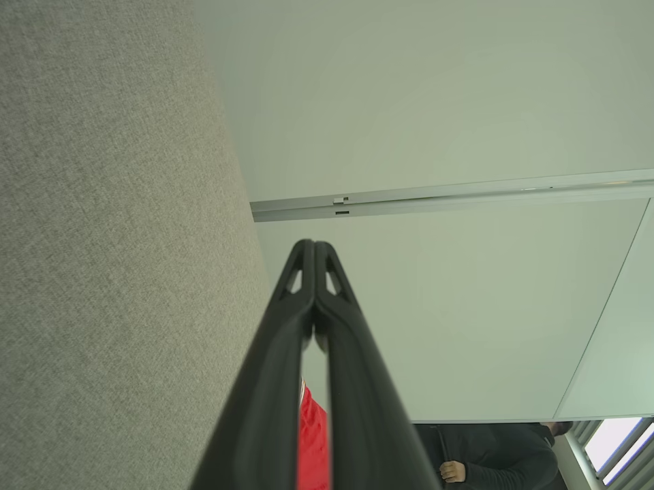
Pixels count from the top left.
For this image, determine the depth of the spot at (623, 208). 809 mm.
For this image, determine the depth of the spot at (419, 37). 619 mm.
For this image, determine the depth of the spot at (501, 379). 1182 mm.
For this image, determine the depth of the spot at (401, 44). 626 mm.
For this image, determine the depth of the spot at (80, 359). 158 mm.
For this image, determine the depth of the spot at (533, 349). 1103 mm.
